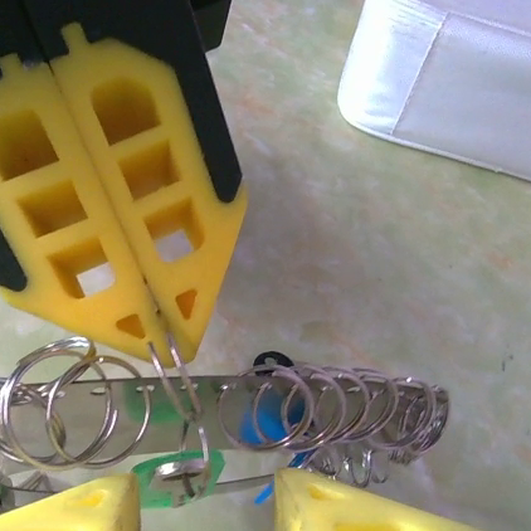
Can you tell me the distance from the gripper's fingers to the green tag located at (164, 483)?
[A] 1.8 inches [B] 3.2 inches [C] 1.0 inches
C
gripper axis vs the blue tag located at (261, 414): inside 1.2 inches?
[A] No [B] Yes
B
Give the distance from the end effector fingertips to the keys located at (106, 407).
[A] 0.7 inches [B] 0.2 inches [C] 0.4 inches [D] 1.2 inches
D
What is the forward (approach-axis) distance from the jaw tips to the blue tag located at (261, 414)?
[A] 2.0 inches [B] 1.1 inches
B
